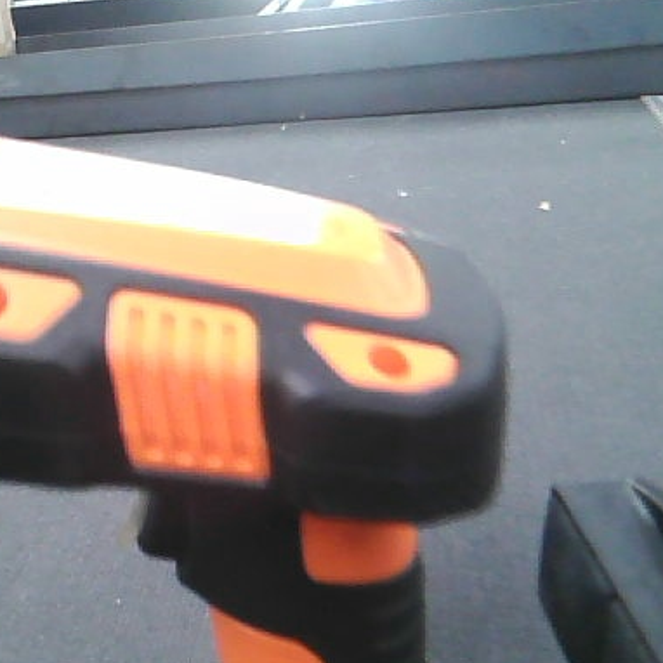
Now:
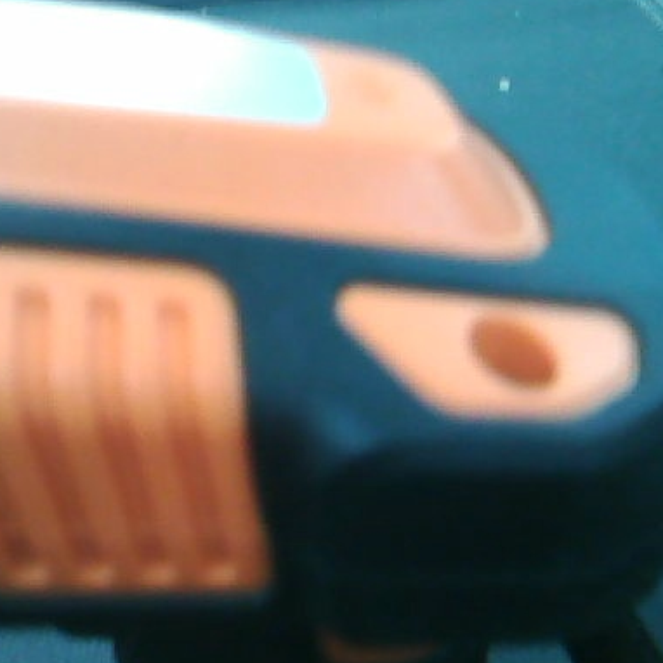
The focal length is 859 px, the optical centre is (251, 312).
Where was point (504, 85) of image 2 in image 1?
[545, 207]
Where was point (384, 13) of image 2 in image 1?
[444, 136]
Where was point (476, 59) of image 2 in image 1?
[522, 182]
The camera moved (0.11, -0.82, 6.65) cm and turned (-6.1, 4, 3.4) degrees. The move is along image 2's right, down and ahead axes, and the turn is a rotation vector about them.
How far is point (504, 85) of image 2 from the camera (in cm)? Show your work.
Same point in image 1: (545, 207)
Lens distortion: small
Corrected for the turn = (545, 207) rotated by (6.1, -4, -3.4) degrees = (475, 100)
Disparity in x = 475 - 504 = -29 px
Pixels from centre = 475 - 251 = 224 px
Depth = (focal length · move right - pixels from centre · move ahead) / disparity = (859 · 0.11 - 224 · 6.65) / (-29) = (94.49 - 1489.6) / (-29) = -1395.11 / (-29) = 48.1 cm
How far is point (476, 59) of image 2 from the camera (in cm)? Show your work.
Same point in image 1: (522, 182)
Lens distortion: small
Corrected for the turn = (522, 182) rotated by (6.1, -4, -3.4) degrees = (452, 76)
Disparity in x = 452 - 476 = -24 px
Pixels from centre = 452 - 251 = 201 px
Depth = (focal length · move right - pixels from centre · move ahead) / disparity = (859 · 0.11 - 201 · 6.65) / (-24) = (94.49 - 1336.65) / (-24) = -1242.16 / (-24) = 51.8 cm
